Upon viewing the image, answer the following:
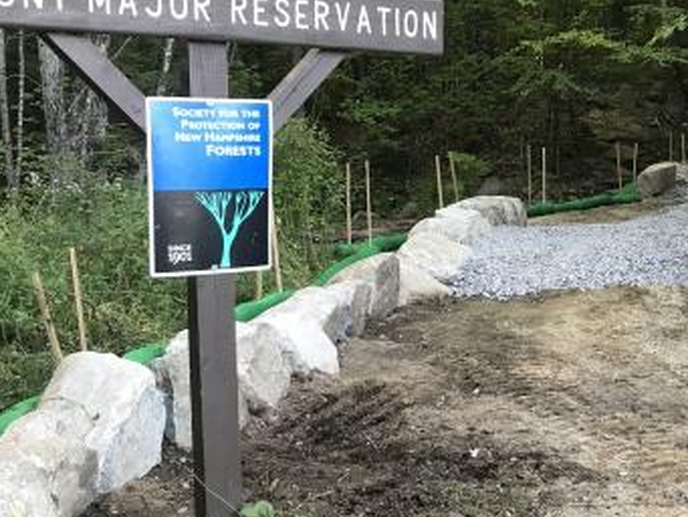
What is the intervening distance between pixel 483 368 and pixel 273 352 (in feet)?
4.80

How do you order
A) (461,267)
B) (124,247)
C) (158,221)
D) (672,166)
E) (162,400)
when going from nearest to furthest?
(158,221) → (162,400) → (124,247) → (461,267) → (672,166)

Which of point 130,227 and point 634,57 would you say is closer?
point 130,227

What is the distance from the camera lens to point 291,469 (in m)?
4.55

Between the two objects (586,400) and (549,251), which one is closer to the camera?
(586,400)

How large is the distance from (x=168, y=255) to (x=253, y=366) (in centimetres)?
180

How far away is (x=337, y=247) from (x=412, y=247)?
0.80 metres

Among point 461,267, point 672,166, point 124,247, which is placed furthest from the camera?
point 672,166

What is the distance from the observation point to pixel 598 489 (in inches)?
163

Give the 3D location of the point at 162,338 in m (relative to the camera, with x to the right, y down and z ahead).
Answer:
(-1.00, 0.44, 5.77)

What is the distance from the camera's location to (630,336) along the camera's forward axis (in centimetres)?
695

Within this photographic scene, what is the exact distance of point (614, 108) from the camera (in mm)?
18708

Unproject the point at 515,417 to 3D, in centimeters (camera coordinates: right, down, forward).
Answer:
(90, 83, 519)

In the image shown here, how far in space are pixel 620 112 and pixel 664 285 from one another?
1095cm

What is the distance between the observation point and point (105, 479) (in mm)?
4247

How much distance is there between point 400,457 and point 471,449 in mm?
342

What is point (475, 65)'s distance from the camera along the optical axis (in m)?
18.3

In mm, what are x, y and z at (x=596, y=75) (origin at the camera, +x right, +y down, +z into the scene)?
(4852, -3527, 18730)

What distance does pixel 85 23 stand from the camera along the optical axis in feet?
11.1

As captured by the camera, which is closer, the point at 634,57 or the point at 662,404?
the point at 662,404

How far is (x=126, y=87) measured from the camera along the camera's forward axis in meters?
3.51

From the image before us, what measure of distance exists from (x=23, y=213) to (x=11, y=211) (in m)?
1.45

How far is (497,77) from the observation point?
18509 millimetres
